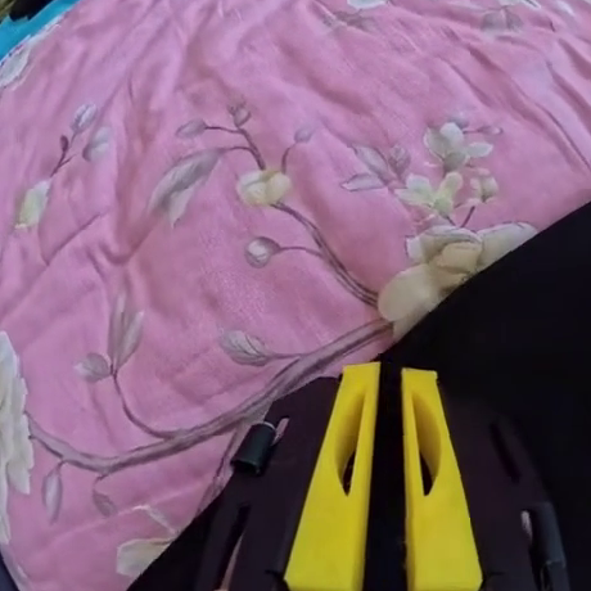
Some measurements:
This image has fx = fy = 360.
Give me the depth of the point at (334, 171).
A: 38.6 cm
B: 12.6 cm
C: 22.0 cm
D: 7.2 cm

C

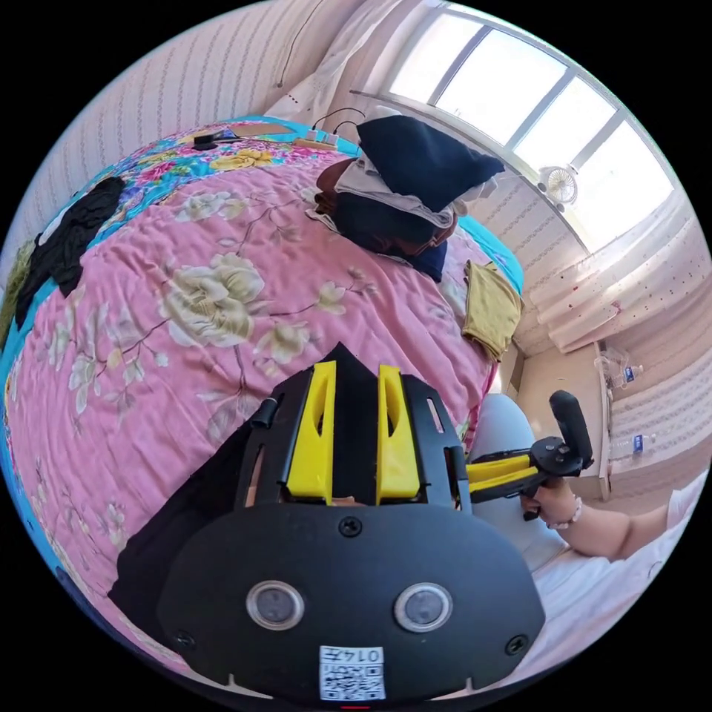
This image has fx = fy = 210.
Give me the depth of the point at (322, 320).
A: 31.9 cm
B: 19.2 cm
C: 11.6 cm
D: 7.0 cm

A

